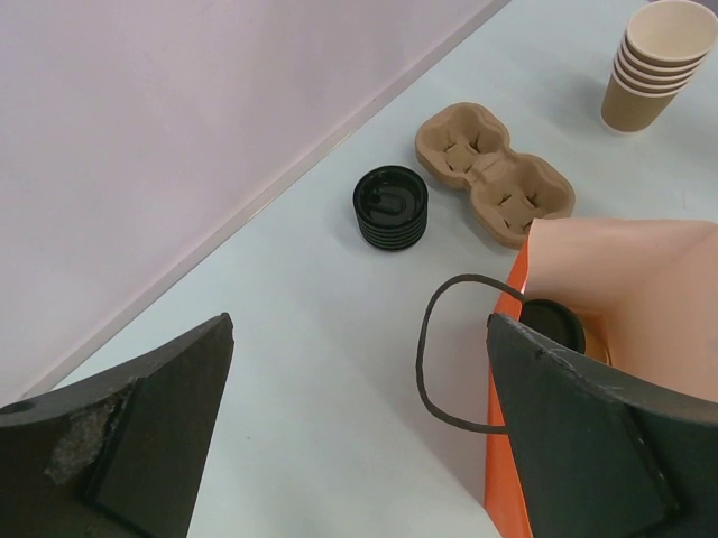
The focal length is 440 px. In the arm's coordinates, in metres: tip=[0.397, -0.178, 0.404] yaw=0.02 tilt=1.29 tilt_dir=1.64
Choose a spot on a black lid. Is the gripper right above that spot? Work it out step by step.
Black lid: at (389, 195)
Spot straight below the gripper: (425, 417)
Gap right in the image ≈ -0.024 m
Gap up in the image ≈ 0.259 m
Image right, in the arm's axes = (cos(yaw), sin(yaw)) = (cos(0.02), sin(0.02)) = (1.000, 0.020)
Image up, in the arm's axes = (-sin(yaw), cos(yaw)) = (-0.020, 1.000)
Move = gap right × image right + gap up × image up = -0.024 × (1.000, 0.020) + 0.259 × (-0.020, 1.000) = (-0.029, 0.259) m
Target = tip + move = (0.397, -0.178) + (-0.029, 0.259) = (0.368, 0.081) m
Distance to move = √((-0.029)² + 0.259²) = 0.261 m
Lined up (within 0.02 m)? 0.261 ≥ 0.02, so no
